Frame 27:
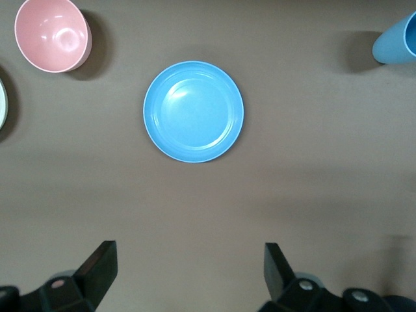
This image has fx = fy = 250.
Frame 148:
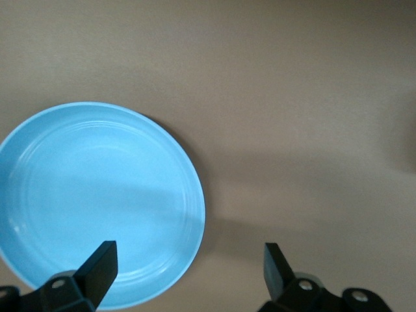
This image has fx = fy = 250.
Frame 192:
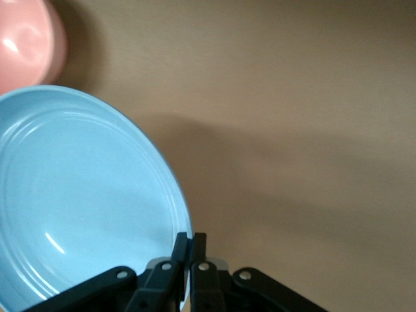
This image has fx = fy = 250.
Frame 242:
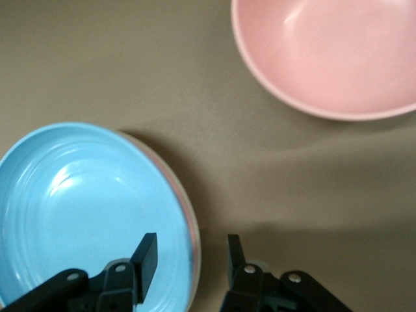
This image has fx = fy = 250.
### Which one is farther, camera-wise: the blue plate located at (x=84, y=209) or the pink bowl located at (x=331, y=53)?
blue plate

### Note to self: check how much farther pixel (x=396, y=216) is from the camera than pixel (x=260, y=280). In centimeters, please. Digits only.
6.6

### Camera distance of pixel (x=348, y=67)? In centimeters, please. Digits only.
17.0

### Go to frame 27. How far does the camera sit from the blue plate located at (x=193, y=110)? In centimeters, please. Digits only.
51.4

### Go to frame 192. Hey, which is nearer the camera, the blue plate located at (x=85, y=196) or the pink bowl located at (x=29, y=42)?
blue plate

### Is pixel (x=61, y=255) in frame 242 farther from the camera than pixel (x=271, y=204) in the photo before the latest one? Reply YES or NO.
NO

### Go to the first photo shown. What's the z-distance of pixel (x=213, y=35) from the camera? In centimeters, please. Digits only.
49.3

